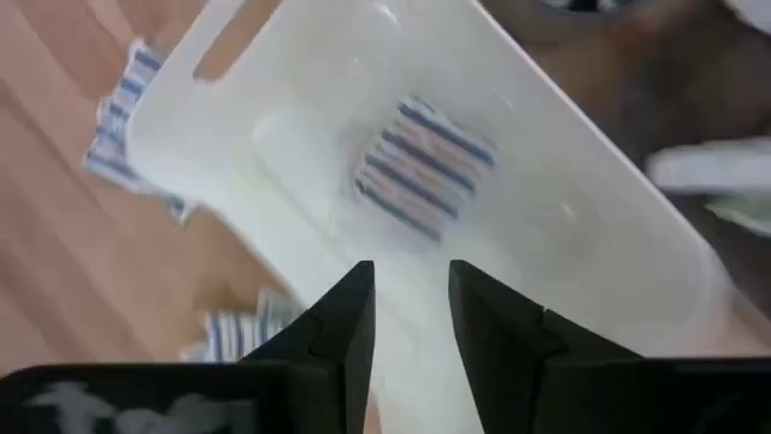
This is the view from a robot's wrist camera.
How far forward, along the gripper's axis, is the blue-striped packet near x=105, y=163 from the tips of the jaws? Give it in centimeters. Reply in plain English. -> Measured along the approach axis, the fingertips are short of the blue-striped packet near x=105, y=163 by 15.3 centimeters.
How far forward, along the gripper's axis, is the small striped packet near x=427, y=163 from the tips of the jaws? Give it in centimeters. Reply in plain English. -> Measured along the approach axis, the fingertips are short of the small striped packet near x=427, y=163 by 11.1 centimeters.
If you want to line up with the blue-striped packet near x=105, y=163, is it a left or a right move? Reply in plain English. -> With respect to the fingers, the blue-striped packet near x=105, y=163 is located on the left.
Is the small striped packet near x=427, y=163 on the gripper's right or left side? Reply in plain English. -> To center on the small striped packet near x=427, y=163, the arm must translate right.
